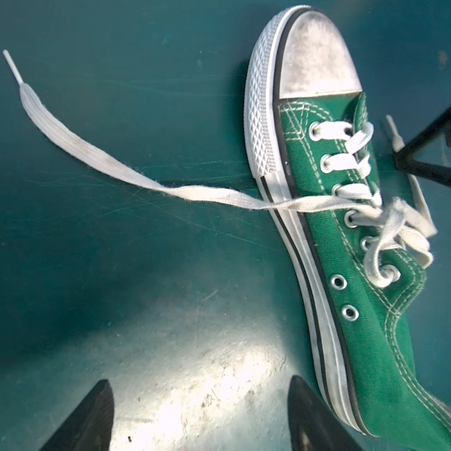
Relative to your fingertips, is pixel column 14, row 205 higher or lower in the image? higher
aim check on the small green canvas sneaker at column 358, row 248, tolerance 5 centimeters no
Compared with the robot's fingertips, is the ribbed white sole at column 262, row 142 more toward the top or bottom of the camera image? top
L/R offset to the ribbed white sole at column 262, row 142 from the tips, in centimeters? right 4.0 centimeters
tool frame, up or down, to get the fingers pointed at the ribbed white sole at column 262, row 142 up
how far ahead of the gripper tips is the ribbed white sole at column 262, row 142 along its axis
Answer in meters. 0.102 meters
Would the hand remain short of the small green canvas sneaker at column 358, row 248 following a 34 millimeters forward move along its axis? yes
